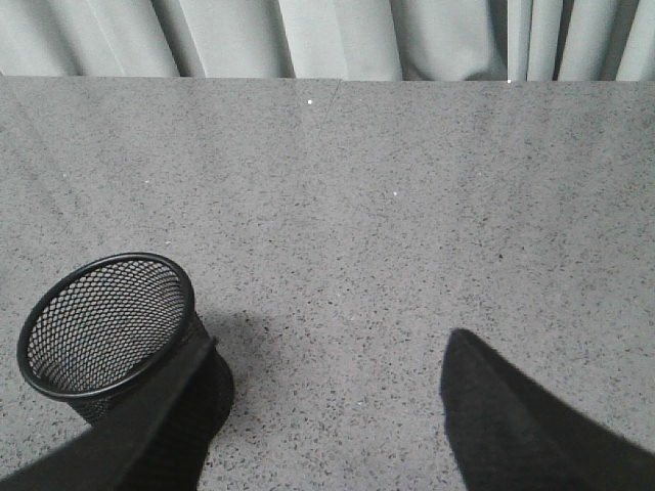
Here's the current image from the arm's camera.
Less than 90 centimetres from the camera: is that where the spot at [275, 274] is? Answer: Yep
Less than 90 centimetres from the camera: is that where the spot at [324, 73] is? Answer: Yep
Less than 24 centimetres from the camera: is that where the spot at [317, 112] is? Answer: Nope
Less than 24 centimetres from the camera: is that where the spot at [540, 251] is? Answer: Nope
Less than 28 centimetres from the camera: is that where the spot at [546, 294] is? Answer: Nope
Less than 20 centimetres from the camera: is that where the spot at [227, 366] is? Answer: Nope
